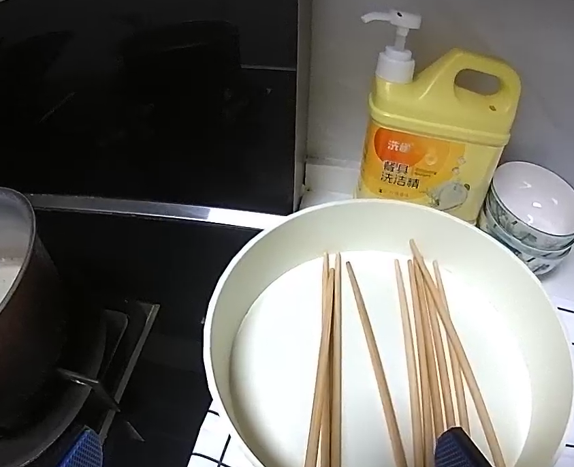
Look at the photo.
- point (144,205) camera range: 19.4 inches
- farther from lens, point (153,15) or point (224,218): point (224,218)
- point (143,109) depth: 16.0 inches
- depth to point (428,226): 15.3 inches
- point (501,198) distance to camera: 15.3 inches
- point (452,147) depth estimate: 14.4 inches
